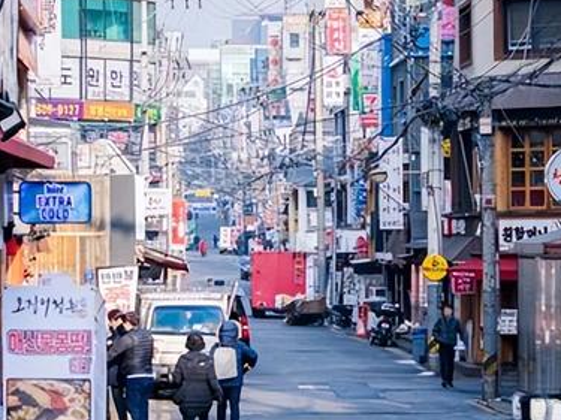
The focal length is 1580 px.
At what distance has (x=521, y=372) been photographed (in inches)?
1329

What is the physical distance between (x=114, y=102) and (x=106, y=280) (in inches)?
1364

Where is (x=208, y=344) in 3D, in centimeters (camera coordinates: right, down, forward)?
(-140, 263, 3076)

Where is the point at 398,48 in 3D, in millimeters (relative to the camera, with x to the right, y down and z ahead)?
(4113, -5626, 55212)

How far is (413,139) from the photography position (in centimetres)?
5793

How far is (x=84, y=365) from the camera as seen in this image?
531 inches

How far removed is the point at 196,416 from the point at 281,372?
20.3 metres

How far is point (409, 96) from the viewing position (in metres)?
57.5

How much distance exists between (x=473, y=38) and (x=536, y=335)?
632 inches

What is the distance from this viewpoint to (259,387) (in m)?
35.9

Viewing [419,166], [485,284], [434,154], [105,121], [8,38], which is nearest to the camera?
[8,38]

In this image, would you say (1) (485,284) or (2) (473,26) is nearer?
(1) (485,284)

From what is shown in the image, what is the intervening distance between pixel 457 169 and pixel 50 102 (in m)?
18.4

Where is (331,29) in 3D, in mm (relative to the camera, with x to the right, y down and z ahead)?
(2568, -9150, 80054)

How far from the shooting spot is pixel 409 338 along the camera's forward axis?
55073 mm

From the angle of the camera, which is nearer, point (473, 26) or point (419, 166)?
point (473, 26)

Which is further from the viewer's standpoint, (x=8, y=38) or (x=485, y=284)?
(x=485, y=284)

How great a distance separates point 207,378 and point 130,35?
175ft

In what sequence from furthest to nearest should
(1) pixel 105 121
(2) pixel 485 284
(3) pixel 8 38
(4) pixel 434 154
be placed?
1. (1) pixel 105 121
2. (4) pixel 434 154
3. (2) pixel 485 284
4. (3) pixel 8 38

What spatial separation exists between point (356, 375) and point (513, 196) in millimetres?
8406

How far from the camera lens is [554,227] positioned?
146 feet

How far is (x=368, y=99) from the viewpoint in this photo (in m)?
68.3

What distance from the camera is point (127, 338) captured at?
22357 millimetres
